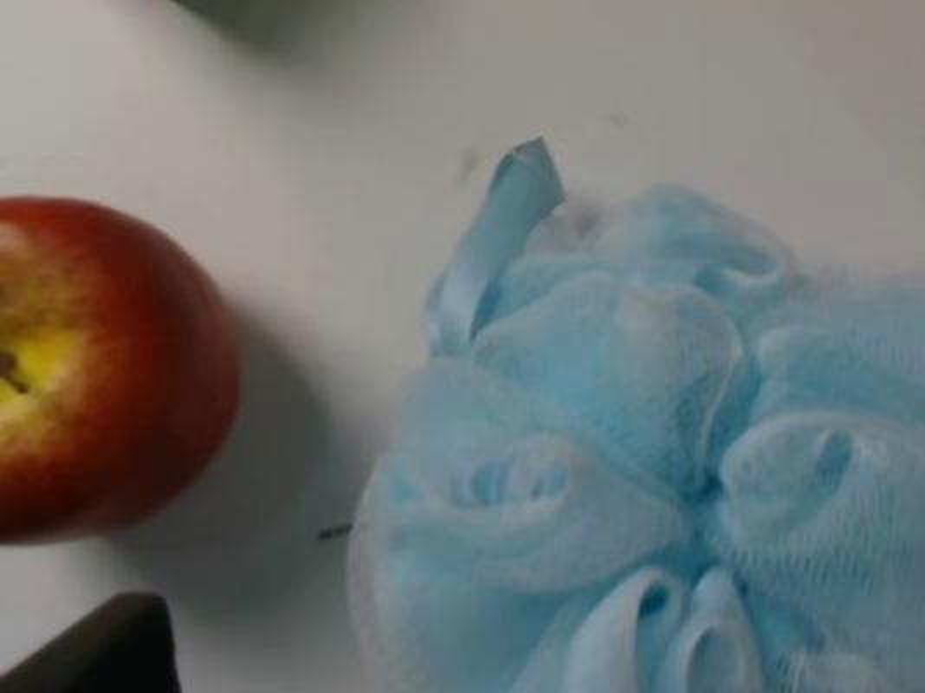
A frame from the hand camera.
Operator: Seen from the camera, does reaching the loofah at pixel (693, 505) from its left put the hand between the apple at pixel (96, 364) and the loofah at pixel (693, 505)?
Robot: yes
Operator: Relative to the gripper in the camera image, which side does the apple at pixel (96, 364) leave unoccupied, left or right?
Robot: right
